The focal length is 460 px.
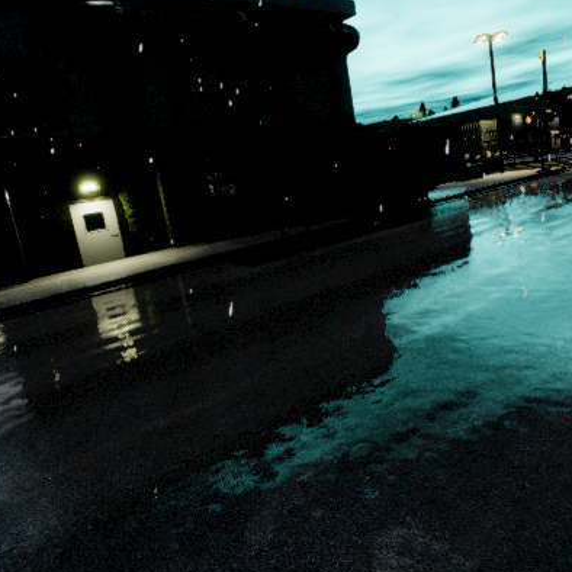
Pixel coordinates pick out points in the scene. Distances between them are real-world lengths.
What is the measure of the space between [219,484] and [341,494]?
1163 mm

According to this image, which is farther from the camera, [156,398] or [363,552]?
[156,398]

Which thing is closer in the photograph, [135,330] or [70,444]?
[70,444]

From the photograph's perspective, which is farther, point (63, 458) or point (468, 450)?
point (63, 458)

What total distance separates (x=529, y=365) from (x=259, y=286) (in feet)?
24.4

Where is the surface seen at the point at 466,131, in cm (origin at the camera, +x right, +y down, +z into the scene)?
(1455, -1247, 3478)

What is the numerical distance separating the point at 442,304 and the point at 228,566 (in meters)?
5.58

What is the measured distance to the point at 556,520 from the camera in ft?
10.4

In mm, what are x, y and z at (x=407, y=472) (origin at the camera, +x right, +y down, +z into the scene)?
(1050, 1572, 4008)

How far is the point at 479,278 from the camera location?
8.92 metres

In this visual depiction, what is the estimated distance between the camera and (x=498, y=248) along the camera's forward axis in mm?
10971

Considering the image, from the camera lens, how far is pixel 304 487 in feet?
13.6

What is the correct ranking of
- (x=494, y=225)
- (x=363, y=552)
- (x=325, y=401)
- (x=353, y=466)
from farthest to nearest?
1. (x=494, y=225)
2. (x=325, y=401)
3. (x=353, y=466)
4. (x=363, y=552)

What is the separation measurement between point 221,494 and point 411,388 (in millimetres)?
2308

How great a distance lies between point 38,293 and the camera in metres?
14.8

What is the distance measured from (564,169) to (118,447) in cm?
3242

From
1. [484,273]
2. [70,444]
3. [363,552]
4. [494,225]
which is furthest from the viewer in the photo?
[494,225]

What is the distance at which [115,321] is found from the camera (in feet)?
36.1

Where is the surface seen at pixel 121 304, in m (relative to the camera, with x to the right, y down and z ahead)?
(-4.09, 0.39, 12.68)

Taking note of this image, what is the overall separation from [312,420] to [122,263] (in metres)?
14.7

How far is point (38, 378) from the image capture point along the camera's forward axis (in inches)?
328

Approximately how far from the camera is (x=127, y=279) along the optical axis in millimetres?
14987

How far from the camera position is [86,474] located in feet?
17.0
